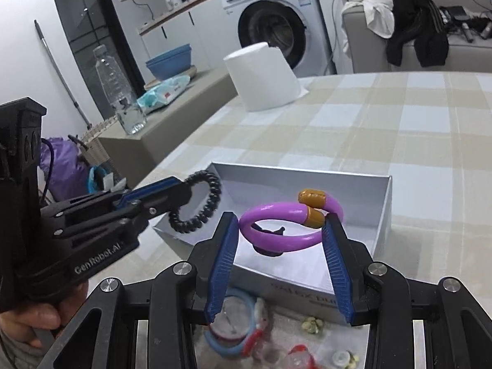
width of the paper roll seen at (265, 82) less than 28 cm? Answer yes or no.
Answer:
yes
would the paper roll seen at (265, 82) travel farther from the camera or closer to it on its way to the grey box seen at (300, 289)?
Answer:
closer
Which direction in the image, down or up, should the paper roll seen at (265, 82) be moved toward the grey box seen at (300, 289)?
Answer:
down
